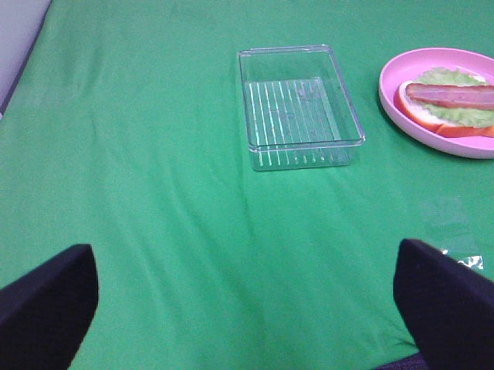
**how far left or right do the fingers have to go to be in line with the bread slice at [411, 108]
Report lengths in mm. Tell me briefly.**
Maybe 220 mm right.

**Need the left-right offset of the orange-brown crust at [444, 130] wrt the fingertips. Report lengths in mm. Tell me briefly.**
Estimate: 254 mm right.

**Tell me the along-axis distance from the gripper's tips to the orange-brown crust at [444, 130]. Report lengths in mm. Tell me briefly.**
361 mm in the pointing direction.

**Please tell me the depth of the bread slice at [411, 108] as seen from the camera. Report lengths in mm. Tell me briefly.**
About 497 mm.

